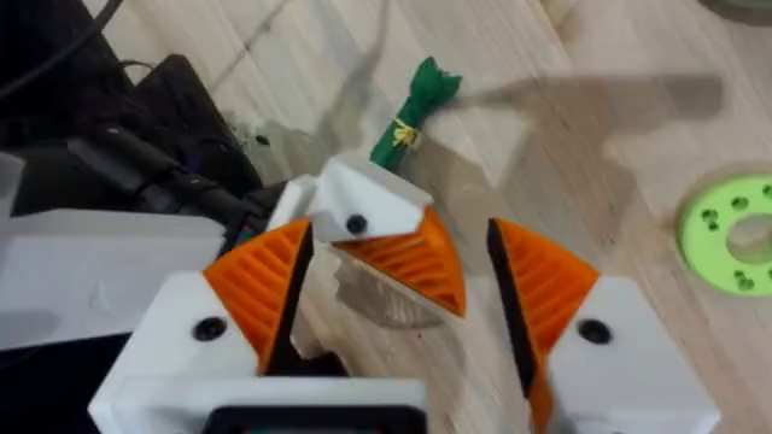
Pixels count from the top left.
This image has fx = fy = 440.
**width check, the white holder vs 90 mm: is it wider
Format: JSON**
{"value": false}

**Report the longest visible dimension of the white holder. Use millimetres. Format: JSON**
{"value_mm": 62}

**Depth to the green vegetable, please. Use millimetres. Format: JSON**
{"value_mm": 350}

